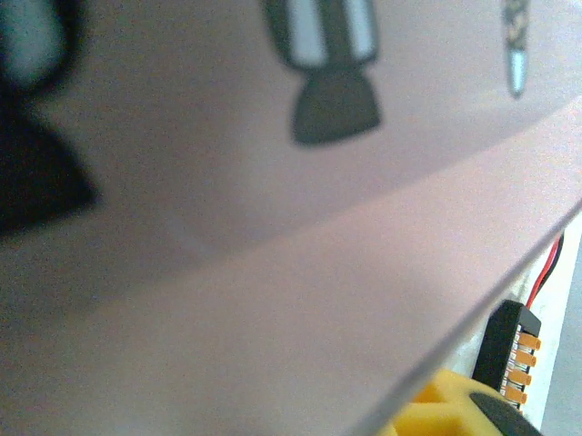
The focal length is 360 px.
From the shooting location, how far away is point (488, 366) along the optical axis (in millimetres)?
259

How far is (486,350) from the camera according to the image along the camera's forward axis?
26.4cm

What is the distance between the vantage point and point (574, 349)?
482mm

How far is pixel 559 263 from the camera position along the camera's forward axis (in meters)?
0.395

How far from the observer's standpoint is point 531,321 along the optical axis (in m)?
0.278

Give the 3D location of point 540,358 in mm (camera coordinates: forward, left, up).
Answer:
(391, -283, -152)

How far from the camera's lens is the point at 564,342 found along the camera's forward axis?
0.489 meters

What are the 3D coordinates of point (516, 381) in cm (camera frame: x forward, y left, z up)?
(26.5, -17.4, -12.0)

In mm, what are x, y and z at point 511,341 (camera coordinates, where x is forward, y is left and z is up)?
(258, -165, -88)

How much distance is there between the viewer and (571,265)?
0.434 metres

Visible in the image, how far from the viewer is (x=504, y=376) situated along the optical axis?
0.259m

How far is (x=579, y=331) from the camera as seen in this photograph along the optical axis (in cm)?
48.3
